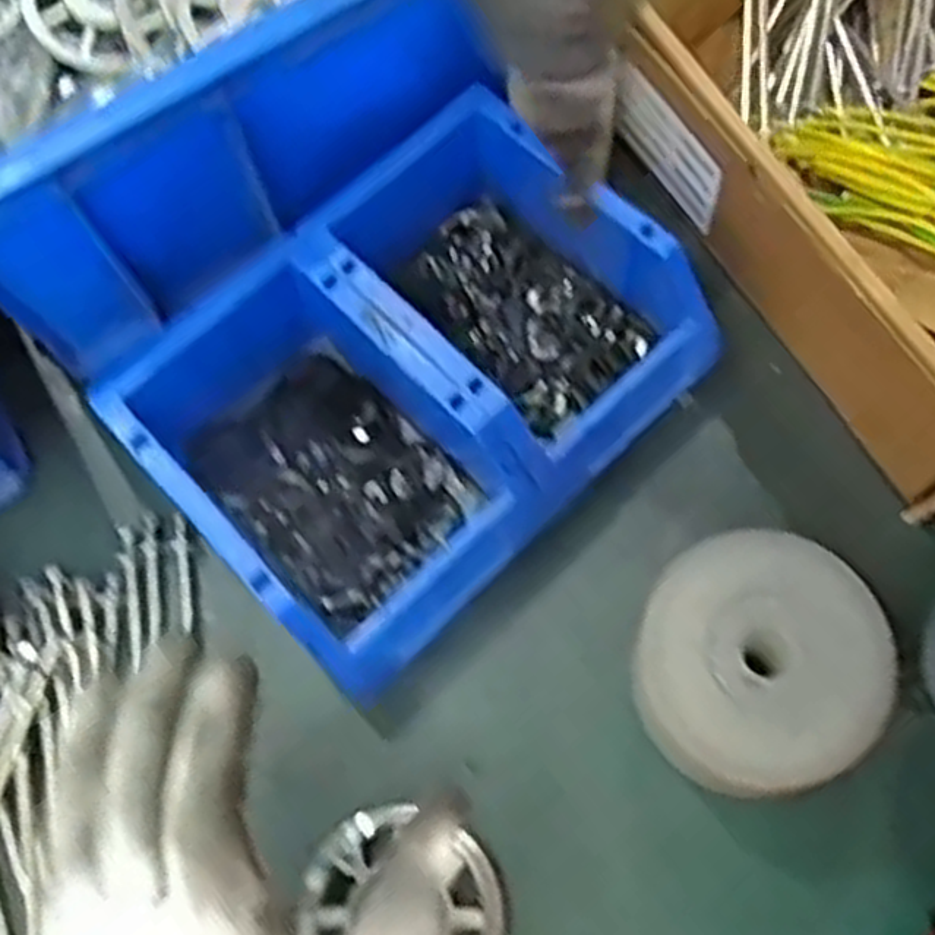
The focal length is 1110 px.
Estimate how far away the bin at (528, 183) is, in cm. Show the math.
Edge pixels: (381, 160), (657, 418)
Actual size ≈ 16.4 cm
Size in pixels = √((657 − 381)² + (418 − 160)²) = 378 px
Distance from the camera = focal length × actual size ÷ size in pixels = 1110 × 16.4 ÷ 378 = 48.2 cm
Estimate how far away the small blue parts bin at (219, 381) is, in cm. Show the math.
Edge pixels: (206, 302), (473, 599)
Actual size ≈ 16.3 cm
Size in pixels = √((473 − 206)² + (599 − 302)²) = 399 px
Distance from the camera = focal length × actual size ÷ size in pixels = 1110 × 16.3 ÷ 399 = 45.3 cm
